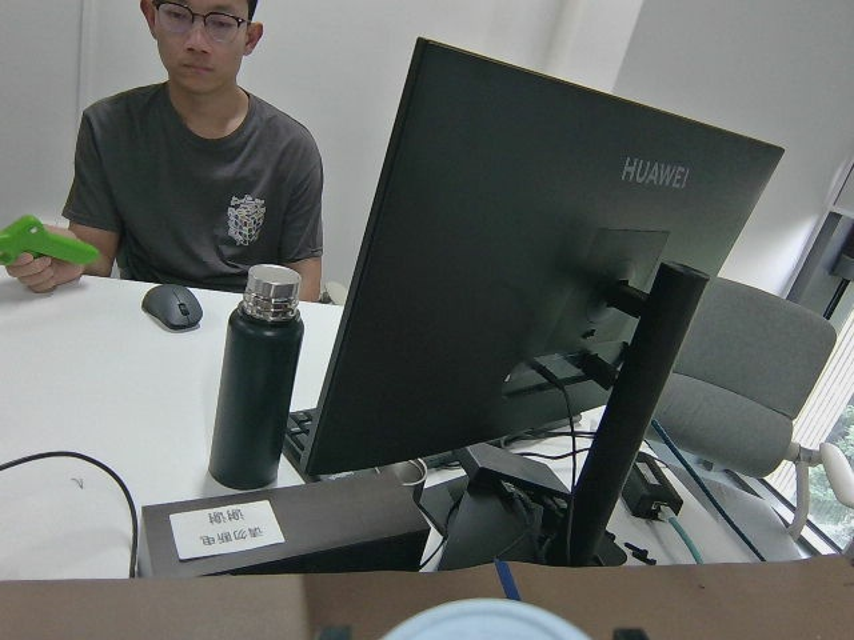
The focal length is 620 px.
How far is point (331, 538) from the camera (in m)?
0.506
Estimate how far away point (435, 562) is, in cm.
58.1
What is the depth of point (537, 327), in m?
0.526
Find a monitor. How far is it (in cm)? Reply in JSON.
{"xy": [535, 190], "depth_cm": 43.9}
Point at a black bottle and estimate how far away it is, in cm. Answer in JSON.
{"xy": [264, 326], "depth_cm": 56.5}
